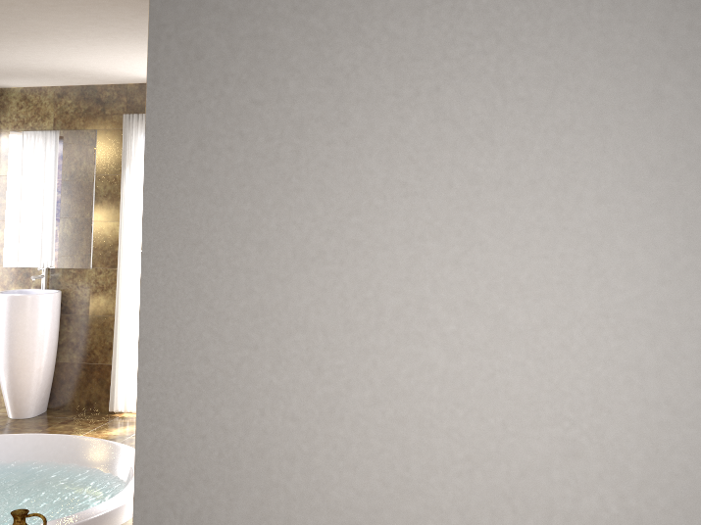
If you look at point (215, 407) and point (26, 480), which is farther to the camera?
point (26, 480)

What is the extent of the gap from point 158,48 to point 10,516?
2.87 metres

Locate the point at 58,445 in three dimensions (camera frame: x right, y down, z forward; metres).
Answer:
(-1.71, 1.04, 5.22)

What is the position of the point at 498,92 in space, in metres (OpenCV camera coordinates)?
(0.38, -0.43, 2.13)

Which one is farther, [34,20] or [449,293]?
[34,20]

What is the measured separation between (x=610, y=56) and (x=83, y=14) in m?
2.90

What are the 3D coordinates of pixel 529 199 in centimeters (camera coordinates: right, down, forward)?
(45, -16, 214)

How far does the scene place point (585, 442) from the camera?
2.15m

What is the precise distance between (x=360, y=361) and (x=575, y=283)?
58 cm

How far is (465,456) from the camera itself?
2213mm

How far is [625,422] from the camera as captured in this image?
212 cm

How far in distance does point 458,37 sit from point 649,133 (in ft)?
1.74

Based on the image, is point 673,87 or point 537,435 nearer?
point 673,87

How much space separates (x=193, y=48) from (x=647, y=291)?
1.35m

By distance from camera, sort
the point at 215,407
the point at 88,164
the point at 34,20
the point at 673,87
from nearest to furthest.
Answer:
the point at 673,87
the point at 215,407
the point at 34,20
the point at 88,164

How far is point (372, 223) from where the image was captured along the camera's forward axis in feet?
7.31

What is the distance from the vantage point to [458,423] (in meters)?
2.21

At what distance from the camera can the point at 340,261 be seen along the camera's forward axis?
2252 mm

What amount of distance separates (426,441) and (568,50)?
40.9 inches

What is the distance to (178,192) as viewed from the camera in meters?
2.34

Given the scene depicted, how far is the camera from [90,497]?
4599 millimetres

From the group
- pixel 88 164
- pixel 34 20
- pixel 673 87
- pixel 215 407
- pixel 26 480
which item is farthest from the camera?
pixel 88 164

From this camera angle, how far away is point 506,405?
218 centimetres
